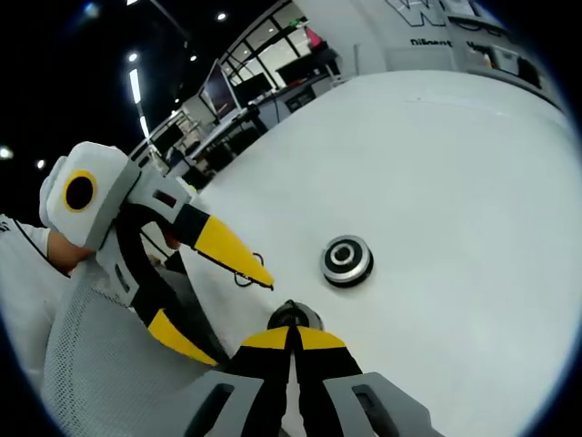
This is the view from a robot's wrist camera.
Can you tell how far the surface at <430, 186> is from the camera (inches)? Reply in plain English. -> From where the picture was taken, the surface at <430, 186> is about 6.4 inches away.
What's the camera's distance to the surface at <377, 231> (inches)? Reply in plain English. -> The range from the camera to the surface at <377, 231> is 6.5 inches.
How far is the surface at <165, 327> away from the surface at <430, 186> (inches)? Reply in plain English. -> A straight line from the surface at <165, 327> to the surface at <430, 186> would be 10.1 inches long.
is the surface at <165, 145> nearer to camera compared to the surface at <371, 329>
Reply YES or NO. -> NO
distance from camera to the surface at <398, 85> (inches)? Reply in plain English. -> The surface at <398, 85> sits 16.8 inches from the camera.
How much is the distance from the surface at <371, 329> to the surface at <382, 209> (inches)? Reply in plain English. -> The distance of the surface at <371, 329> from the surface at <382, 209> is about 4.5 inches.
